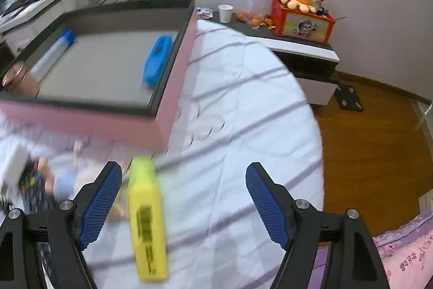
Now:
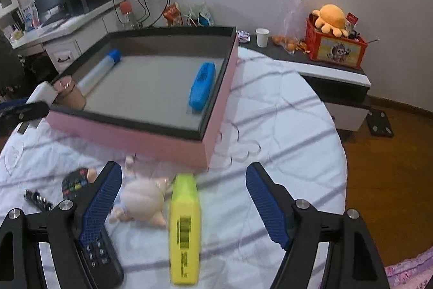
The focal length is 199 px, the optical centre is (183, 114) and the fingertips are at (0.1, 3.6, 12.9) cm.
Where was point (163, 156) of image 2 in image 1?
[117, 138]
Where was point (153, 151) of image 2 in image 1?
[107, 133]
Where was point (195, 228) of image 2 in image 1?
[157, 218]
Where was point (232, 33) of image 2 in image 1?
[189, 5]
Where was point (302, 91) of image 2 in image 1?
[268, 61]
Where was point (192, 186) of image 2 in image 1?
[149, 172]
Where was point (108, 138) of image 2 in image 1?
[62, 124]
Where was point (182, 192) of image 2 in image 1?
[139, 178]
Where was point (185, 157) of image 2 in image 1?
[140, 137]
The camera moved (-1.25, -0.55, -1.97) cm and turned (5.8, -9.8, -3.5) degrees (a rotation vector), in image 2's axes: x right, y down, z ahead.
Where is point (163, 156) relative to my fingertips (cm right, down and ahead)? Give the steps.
Same point in image 1: (117, 138)
Lens distortion: too large to triangulate
Depth ~ 20.6 cm
Right of the camera = (x - centre x) * depth / focal length = (163 - 183) * 20.6 / 199 = -2.1 cm
Down from the camera = (y - centre y) * depth / focal length = (156 - 114) * 20.6 / 199 = 4.3 cm
Offset = (right, down, depth) - fingertips = (-2.1, 4.3, 20.6) - (0.1, 3.6, 12.9) = (-2.2, 0.7, 7.7) cm
Is that point where the fingertips would close? no
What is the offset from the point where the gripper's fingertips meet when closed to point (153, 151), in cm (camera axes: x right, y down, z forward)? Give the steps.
Same point in image 1: (107, 133)
Lens distortion: too large to triangulate
Depth ~ 20.6 cm
Right of the camera = (x - centre x) * depth / focal length = (153 - 183) * 20.6 / 199 = -3.1 cm
Down from the camera = (y - centre y) * depth / focal length = (151 - 114) * 20.6 / 199 = 3.8 cm
Offset = (right, down, depth) - fingertips = (-3.1, 3.8, 20.6) - (0.1, 3.6, 12.9) = (-3.2, 0.2, 7.7) cm
Is that point where the fingertips would close? no
